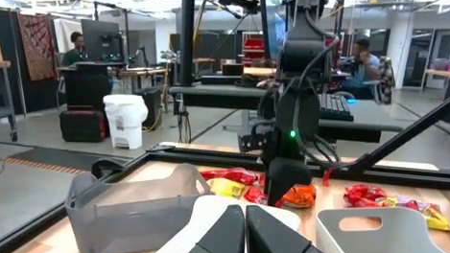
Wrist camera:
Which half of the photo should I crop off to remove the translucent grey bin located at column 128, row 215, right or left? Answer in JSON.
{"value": "left"}
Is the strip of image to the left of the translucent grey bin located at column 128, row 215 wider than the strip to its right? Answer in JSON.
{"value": "no"}
